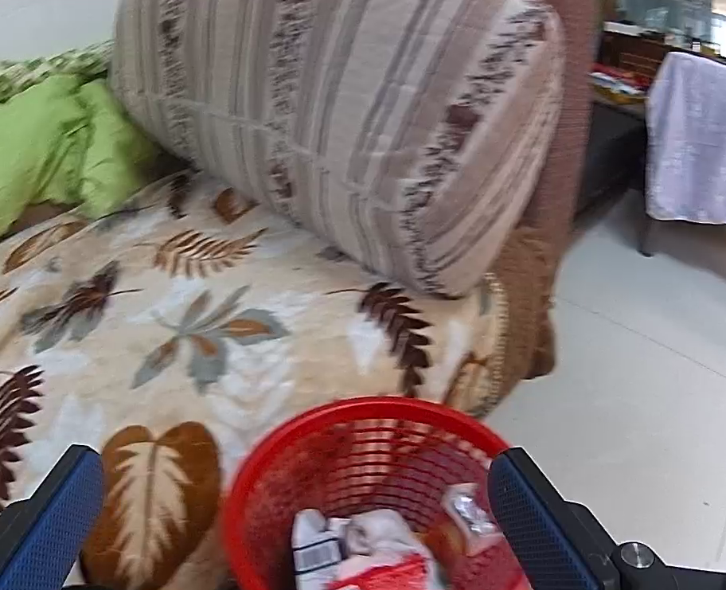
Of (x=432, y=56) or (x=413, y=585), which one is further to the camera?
(x=432, y=56)

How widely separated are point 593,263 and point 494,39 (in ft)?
4.441

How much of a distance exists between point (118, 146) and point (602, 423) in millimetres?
1084

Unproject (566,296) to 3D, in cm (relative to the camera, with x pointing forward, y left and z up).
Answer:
(134.6, -59.8, -0.2)

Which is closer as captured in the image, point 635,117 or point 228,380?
point 228,380

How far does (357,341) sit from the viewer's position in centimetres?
46.0

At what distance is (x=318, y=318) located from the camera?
48.2 cm

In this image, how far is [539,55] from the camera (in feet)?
1.233

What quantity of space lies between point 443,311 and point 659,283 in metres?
1.329

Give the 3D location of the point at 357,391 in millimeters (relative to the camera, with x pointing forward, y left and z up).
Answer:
(419, 4, -83)

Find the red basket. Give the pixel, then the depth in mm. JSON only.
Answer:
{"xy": [275, 525], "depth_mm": 346}

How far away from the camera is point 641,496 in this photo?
2.488 ft

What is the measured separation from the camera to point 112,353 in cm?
42.1

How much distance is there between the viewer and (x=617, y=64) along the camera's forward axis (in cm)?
238.4

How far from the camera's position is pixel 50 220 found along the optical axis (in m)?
0.727

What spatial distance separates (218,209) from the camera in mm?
743

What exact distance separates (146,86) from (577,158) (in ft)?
2.427
